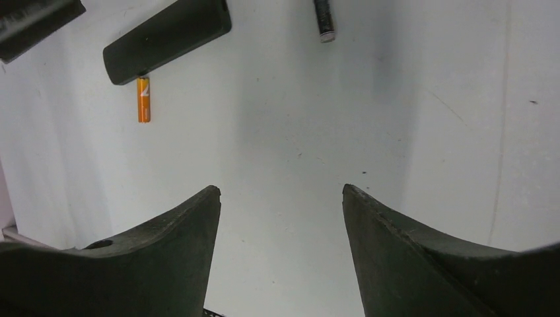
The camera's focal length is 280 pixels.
deeper of the spot at pixel 524,33 and the spot at pixel 339,273: the spot at pixel 339,273
viewer distance to the spot at pixel 100,140: 33cm
the spot at pixel 57,99 or the spot at pixel 189,147 farther away: the spot at pixel 57,99
measured depth of the spot at pixel 533,226: 16cm
depth reading for the spot at pixel 525,111: 15cm
real distance the spot at pixel 339,273 to the spot at pixel 533,226: 13cm
Euclidean distance the spot at pixel 57,99 to the spot at pixel 100,140: 9cm
